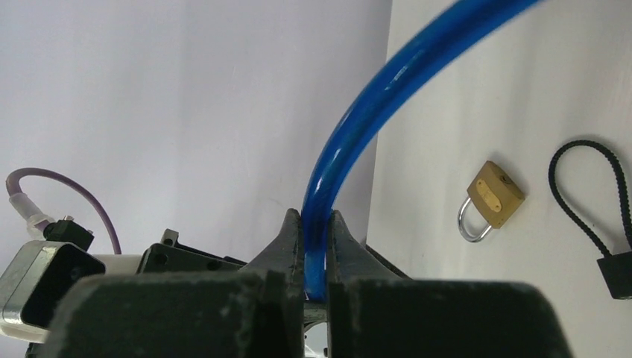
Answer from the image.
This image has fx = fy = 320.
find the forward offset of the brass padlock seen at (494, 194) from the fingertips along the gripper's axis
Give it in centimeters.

14.0cm.

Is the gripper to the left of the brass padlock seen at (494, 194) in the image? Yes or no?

Yes.

